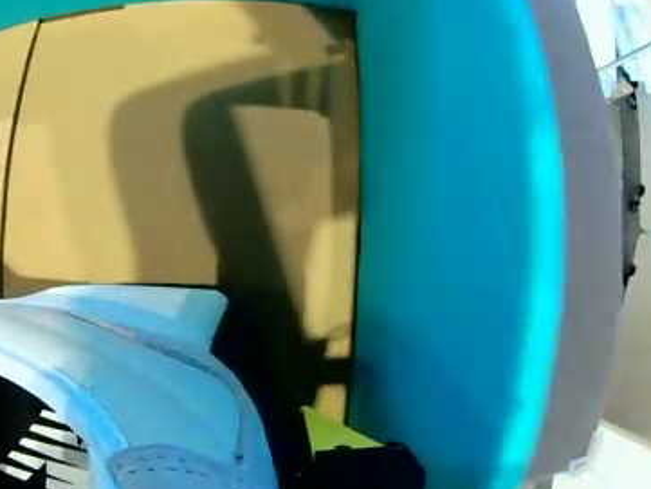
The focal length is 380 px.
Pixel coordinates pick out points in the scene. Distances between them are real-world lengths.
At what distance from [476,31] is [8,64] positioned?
0.892ft

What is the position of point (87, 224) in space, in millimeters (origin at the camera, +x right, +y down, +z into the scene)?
(-128, -12, 178)

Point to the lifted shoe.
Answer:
[38,419]

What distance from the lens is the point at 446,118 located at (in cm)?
11.1

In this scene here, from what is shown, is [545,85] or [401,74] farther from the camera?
[401,74]

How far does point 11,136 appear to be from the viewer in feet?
0.557

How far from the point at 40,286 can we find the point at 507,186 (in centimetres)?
22.4

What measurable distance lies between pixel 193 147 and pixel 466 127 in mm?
143

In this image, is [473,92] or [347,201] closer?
[473,92]

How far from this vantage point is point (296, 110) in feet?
0.657

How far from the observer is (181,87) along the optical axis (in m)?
0.190

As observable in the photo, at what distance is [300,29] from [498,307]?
0.637ft

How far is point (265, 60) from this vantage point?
0.652 feet

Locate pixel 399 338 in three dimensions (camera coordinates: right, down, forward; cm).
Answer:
(2.9, 3.6, 14.4)

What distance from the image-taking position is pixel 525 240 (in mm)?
75

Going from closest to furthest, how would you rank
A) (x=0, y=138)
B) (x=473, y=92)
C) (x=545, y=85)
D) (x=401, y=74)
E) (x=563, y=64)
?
(x=545, y=85)
(x=473, y=92)
(x=401, y=74)
(x=0, y=138)
(x=563, y=64)

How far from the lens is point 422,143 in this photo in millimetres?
129

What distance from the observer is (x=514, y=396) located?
0.236 feet
